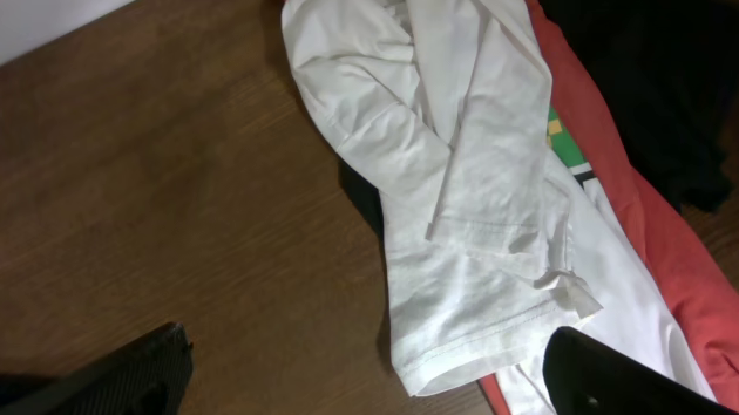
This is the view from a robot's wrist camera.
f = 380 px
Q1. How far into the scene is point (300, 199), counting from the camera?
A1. 0.296 m

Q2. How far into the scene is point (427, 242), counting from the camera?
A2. 0.275 m

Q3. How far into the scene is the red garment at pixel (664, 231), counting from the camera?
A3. 0.278 m

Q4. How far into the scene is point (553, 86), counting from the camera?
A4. 0.286 m

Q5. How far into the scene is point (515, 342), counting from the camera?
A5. 0.259 m

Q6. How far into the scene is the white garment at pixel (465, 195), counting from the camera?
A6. 0.265 m

